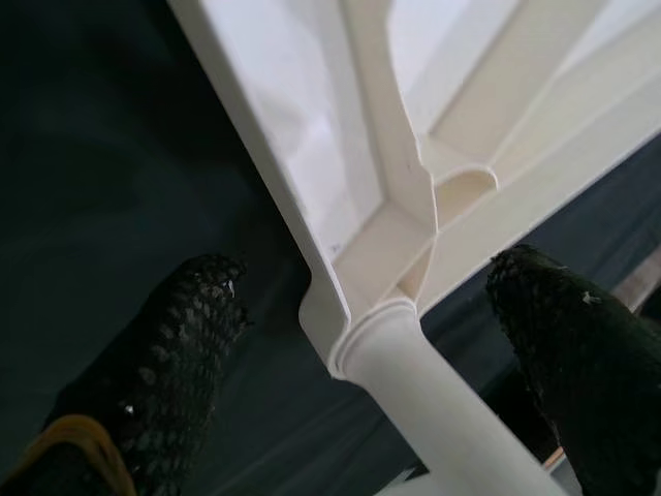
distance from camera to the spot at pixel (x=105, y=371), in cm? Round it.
6cm.
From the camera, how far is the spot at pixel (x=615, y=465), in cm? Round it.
6cm.
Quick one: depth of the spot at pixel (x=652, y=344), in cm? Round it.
6cm.
